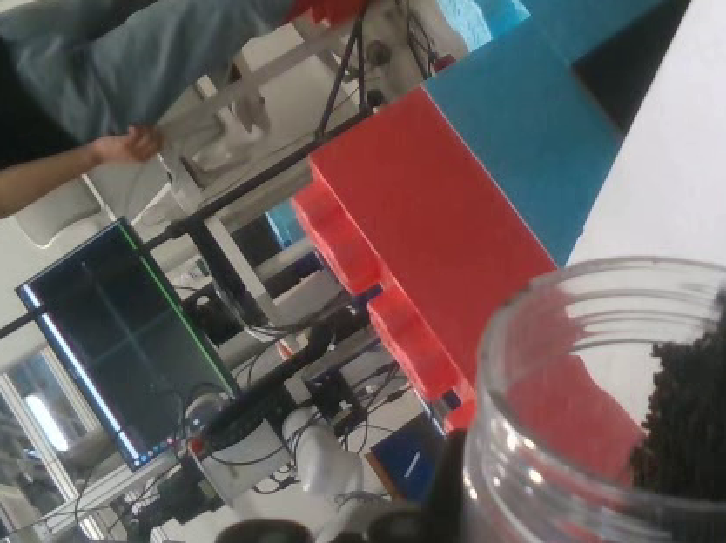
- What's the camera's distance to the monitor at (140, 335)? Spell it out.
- Two hundred thirty-eight centimetres
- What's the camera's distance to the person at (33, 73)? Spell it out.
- Two hundred one centimetres
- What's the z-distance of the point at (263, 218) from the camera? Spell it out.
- Three hundred sixty-five centimetres
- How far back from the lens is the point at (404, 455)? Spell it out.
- Three hundred seventy-two centimetres
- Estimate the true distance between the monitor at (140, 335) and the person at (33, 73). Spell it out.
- Sixty-three centimetres
